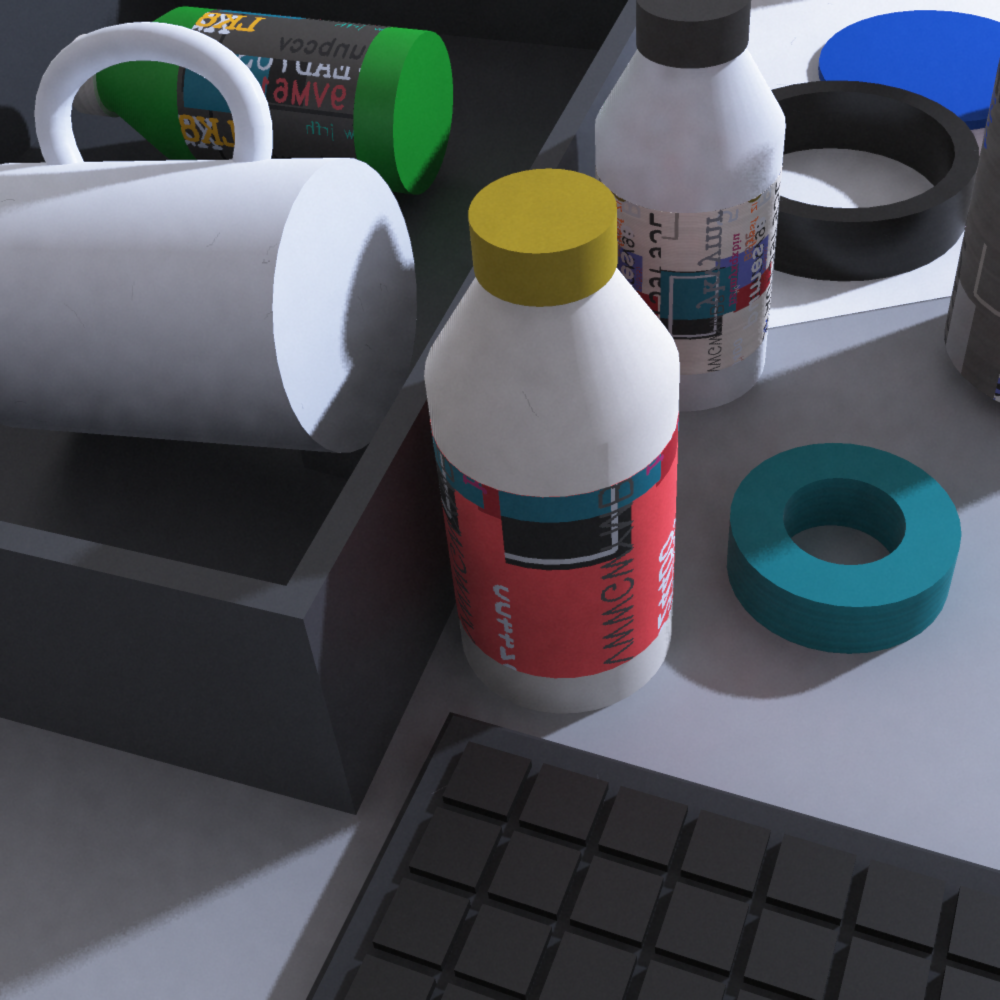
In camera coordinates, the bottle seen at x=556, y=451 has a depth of 0.287 m.
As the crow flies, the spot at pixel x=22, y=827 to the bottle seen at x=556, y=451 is 0.167 m.
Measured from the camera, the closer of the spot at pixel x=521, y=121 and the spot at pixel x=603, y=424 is the spot at pixel x=603, y=424.
